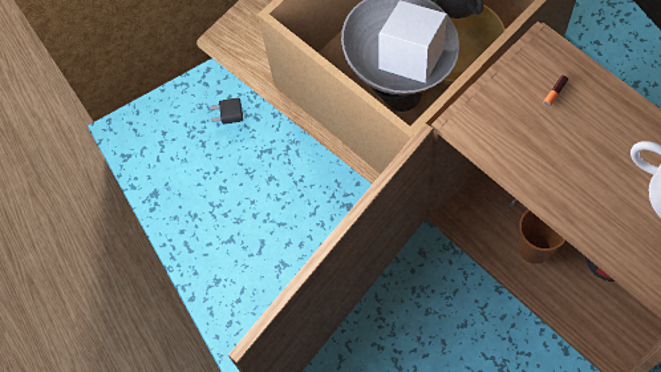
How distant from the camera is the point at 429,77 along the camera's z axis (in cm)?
139.3

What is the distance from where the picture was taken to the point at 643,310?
1.38 m

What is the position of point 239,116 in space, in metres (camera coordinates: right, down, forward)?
(-0.148, -0.114, 1.526)

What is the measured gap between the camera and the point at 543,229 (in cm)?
140.3

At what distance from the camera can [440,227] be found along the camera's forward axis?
144.2 centimetres

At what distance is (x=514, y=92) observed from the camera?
1168 mm

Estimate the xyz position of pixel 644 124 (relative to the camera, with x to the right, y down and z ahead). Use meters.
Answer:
(0.384, -0.076, 1.141)

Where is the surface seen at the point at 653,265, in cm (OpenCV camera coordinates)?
(36.9, 9.0, 107.4)

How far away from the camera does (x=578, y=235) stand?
1093mm

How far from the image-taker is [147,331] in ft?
7.13

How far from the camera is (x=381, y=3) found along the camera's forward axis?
4.642 feet

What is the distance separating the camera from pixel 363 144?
56.98 inches
